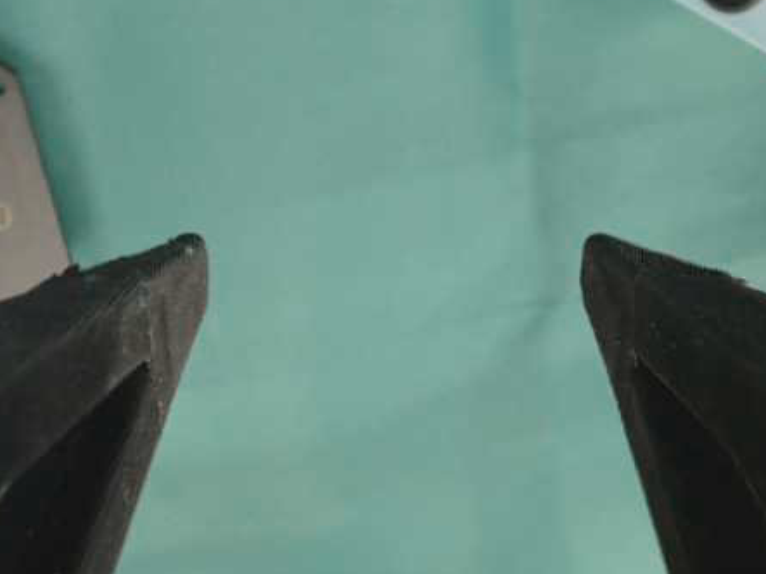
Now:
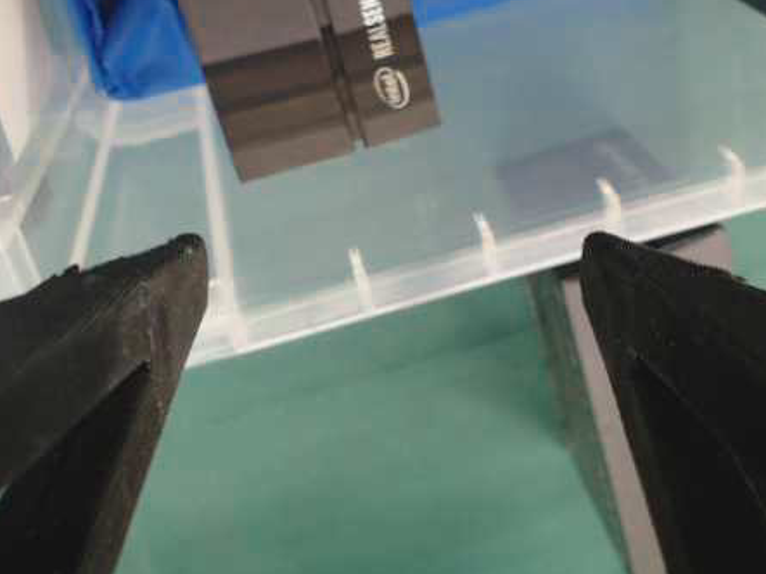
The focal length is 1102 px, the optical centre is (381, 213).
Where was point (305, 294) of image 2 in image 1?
out of view
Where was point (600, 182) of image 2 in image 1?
out of view
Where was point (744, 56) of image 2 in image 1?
out of view
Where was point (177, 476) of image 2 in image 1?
hidden
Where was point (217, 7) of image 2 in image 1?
out of view
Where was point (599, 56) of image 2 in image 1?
out of view
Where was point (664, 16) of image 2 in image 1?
out of view
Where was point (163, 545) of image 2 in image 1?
[570, 403]
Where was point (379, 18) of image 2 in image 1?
out of view
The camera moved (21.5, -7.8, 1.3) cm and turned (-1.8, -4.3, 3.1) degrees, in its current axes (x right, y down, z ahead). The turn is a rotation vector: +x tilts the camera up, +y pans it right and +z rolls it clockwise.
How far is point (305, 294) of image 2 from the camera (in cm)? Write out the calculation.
In image 1: out of view, so can't triangulate
Depth: about 24.9 cm
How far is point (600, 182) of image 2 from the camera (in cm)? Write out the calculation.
In image 1: out of view, so can't triangulate
Depth: about 26.1 cm
